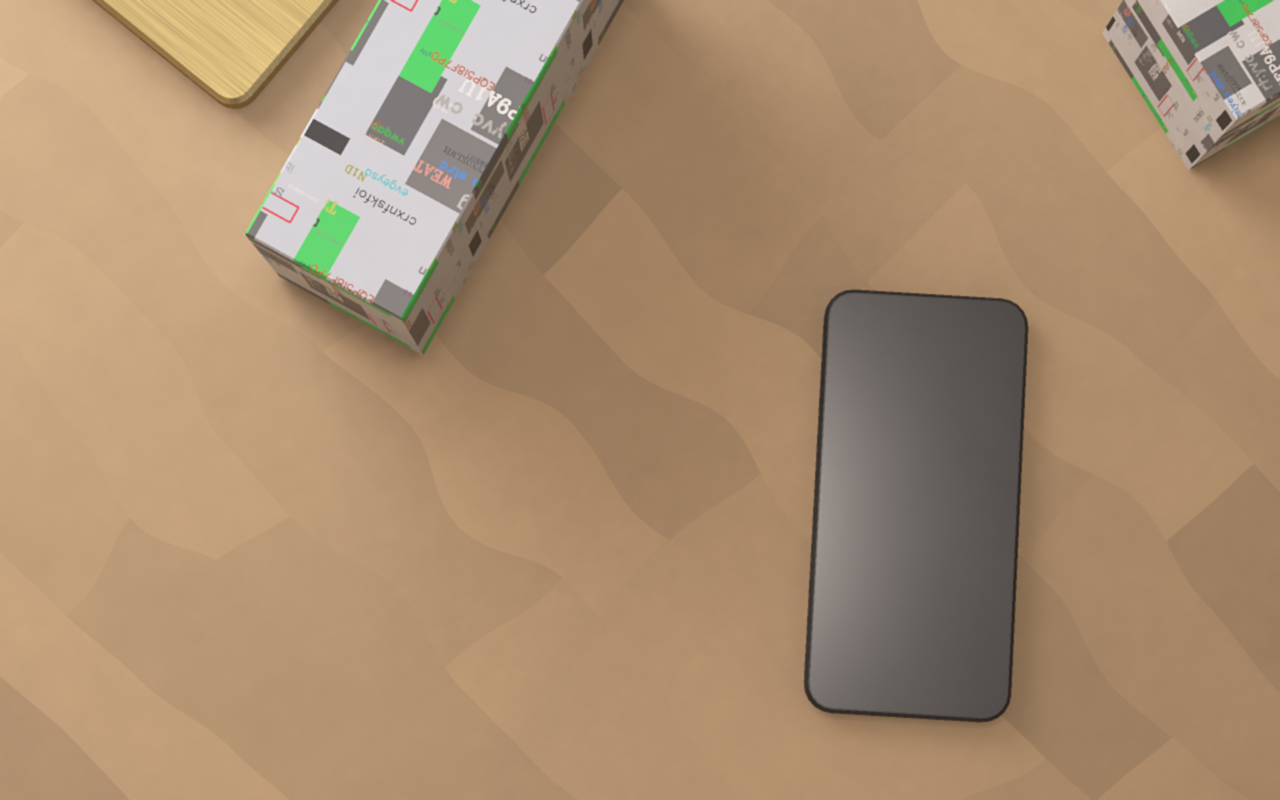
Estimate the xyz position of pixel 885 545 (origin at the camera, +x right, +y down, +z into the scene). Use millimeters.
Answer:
(92, 55, 1084)

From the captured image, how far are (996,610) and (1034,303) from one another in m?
0.119

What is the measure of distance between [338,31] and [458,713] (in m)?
0.267

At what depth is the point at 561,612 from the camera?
109.0 centimetres

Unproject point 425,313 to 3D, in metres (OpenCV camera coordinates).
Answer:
(-0.078, -0.031, 1.050)

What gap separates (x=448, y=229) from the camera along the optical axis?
1010 mm

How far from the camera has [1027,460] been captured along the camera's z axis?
1.095m

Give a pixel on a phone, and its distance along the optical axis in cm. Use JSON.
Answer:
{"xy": [916, 506], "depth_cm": 108.5}

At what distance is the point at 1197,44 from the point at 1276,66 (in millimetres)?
29

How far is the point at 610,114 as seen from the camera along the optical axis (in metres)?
1.112

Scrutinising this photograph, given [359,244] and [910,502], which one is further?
[910,502]

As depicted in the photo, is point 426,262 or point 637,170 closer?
point 426,262

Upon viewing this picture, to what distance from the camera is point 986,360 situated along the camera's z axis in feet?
3.581

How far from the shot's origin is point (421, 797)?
1.082m

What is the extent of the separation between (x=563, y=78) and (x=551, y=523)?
16.8 cm

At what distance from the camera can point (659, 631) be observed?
1.089 meters

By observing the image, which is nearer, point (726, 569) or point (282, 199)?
point (282, 199)

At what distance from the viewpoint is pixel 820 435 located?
1089 mm
